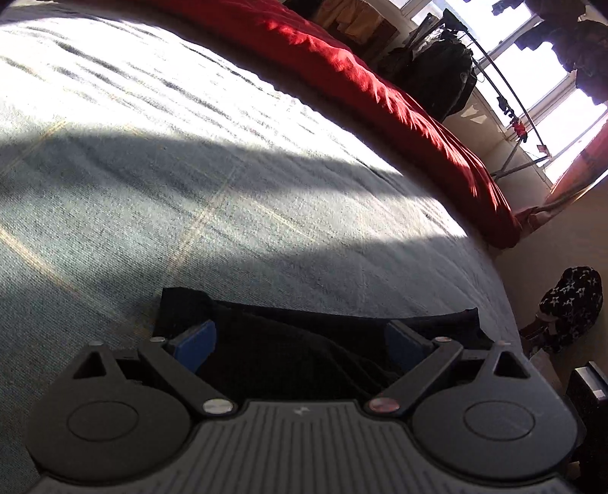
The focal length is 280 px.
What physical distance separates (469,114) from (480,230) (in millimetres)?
1936

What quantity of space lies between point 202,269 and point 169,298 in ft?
0.119

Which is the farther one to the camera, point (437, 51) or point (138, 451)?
point (437, 51)

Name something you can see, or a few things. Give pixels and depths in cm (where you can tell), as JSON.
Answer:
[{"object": "black garment", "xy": [304, 342], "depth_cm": 18.7}, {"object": "grey-blue bedspread", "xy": [228, 182], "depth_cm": 24.2}, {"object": "bright window", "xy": [543, 57]}, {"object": "star-patterned slipper", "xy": [570, 300]}, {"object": "red duvet", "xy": [380, 87], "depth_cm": 60.7}]

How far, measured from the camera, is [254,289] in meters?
0.199

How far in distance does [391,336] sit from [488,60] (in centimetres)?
278.4

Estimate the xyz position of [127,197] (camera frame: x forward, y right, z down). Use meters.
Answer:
(0.171, -0.121, -0.042)

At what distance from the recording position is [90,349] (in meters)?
0.075

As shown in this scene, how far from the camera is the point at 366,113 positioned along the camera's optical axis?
1.927 ft

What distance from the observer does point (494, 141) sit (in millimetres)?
2167

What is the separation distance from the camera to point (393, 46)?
1466 millimetres

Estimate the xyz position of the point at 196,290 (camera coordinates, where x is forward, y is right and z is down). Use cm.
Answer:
(16.3, -6.2, 2.0)

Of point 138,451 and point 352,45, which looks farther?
point 352,45

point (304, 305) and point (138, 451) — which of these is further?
point (304, 305)

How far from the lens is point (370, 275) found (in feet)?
0.964

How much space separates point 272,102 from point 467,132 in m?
2.589

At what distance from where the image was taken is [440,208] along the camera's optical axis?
2.139 ft

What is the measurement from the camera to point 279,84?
48.3 cm
